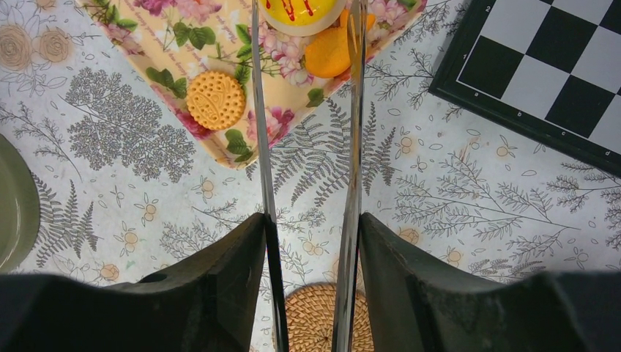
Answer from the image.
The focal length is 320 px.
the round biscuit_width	0.05 m
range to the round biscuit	0.26 m
